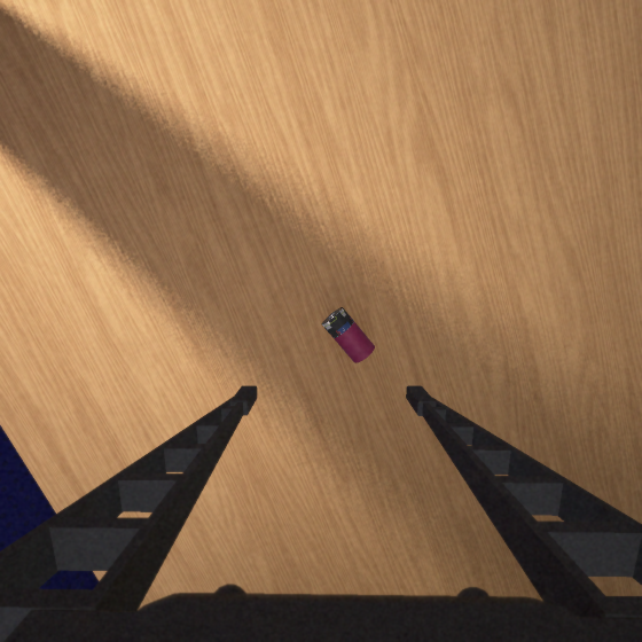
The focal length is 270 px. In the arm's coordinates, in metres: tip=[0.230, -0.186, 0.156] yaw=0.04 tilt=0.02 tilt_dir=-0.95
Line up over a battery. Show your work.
Battery: at (349, 335)
Where the gripper would land: (326, 335)
Offset right in the image ≈ 0.019 m
Offset up in the image ≈ 0.006 m
Image right, in the arm's axes = (cos(yaw), sin(yaw)) = (cos(0.04), sin(0.04)) = (0.999, 0.040)
Image up, in the arm's axes = (-sin(yaw), cos(yaw)) = (-0.040, 0.999)
Move = offset right * image right + offset up * image up = 0.019 * (0.999, 0.040) + 0.006 * (-0.040, 0.999) = (0.019, 0.007) m
New position = tip + move = (0.230, -0.186) + (0.019, 0.007) = (0.249, -0.179) m
Distance to move = sqrt(0.019^2 + 0.007^2) = 0.02025 m
Lined up before moving (within 0.02 m)? 0.02025 >= 0.02, so no
